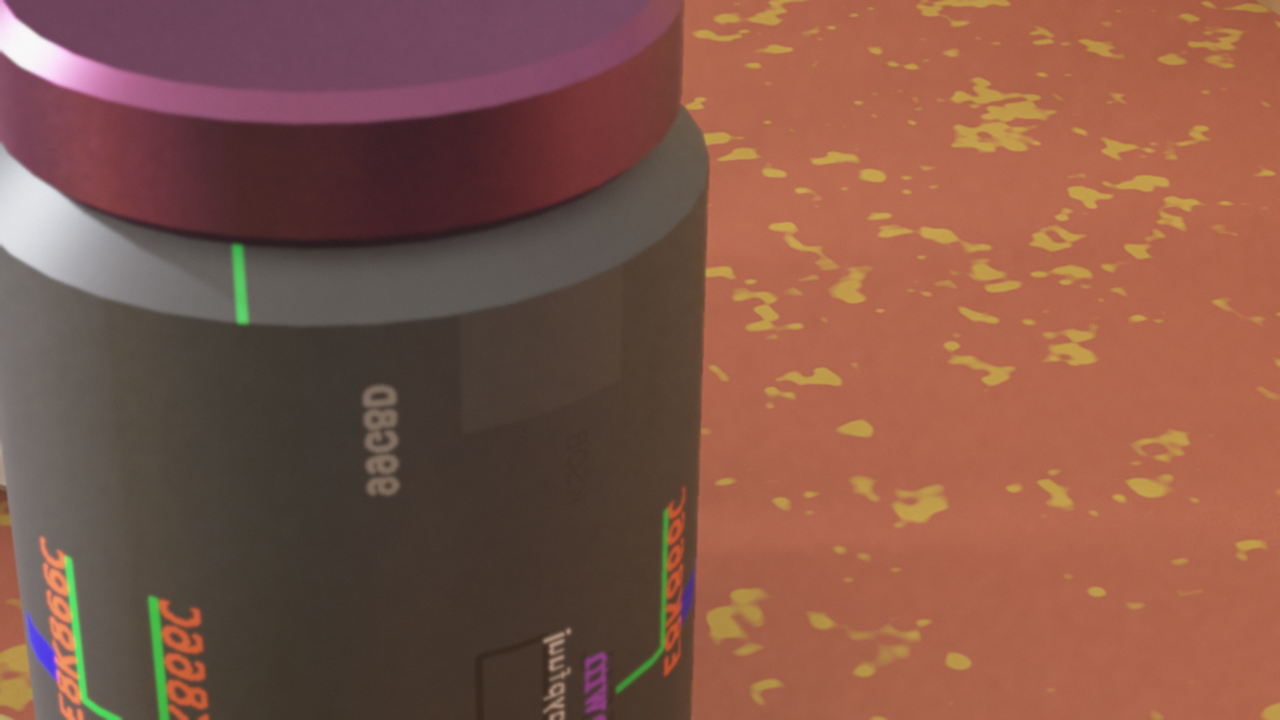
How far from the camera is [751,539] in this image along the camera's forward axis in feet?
1.34

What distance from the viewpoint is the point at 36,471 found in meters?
0.24

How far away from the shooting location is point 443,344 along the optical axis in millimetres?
223

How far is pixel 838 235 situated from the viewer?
0.51 metres

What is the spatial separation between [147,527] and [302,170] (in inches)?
1.60

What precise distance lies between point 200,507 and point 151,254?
0.02 meters

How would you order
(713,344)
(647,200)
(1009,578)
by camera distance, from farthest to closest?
(713,344) → (1009,578) → (647,200)

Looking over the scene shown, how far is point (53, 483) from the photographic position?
24.1 centimetres

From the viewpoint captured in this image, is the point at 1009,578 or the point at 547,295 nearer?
the point at 547,295

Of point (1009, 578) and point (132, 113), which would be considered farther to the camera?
point (1009, 578)

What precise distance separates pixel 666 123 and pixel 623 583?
0.151 ft

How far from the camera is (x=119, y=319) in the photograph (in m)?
0.22

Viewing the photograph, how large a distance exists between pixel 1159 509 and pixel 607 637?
0.627 ft

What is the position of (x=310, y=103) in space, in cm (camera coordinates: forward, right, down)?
(21.4, -2.8, -2.2)

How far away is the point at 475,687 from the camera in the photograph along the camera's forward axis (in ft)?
0.80

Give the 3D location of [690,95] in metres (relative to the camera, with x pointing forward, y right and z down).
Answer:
(0.570, 0.011, -0.060)

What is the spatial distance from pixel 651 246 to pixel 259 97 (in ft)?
0.14

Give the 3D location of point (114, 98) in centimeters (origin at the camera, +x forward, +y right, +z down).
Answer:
(21.7, -4.5, -2.3)

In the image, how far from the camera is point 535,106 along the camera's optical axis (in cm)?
22.1

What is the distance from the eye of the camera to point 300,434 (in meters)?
0.23

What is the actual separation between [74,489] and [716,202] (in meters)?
0.29

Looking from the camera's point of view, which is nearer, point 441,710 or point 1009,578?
point 441,710

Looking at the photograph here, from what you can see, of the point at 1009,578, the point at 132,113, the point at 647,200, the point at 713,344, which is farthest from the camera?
the point at 713,344
